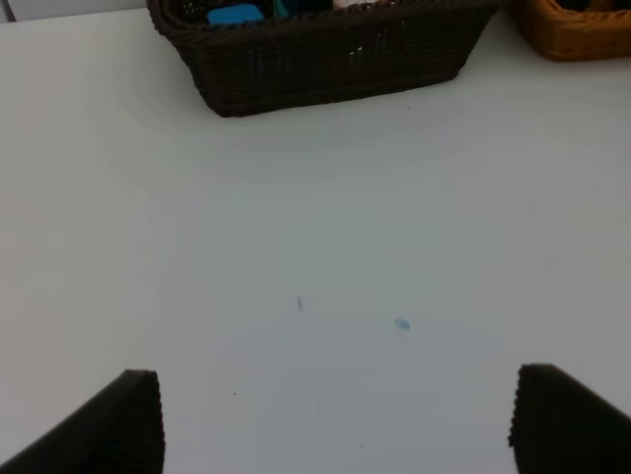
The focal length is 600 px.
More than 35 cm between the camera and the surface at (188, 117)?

yes

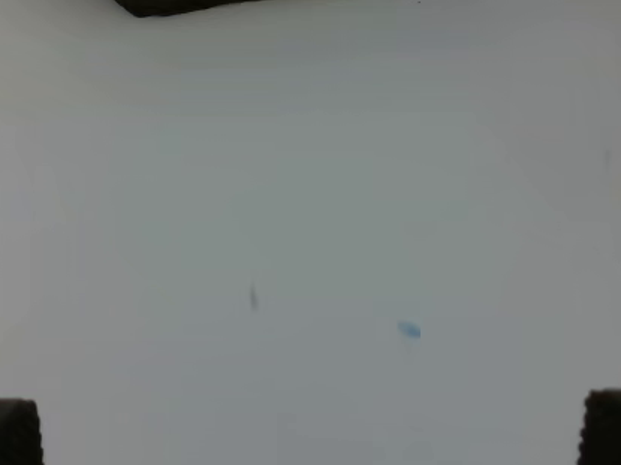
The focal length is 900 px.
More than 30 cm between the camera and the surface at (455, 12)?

yes

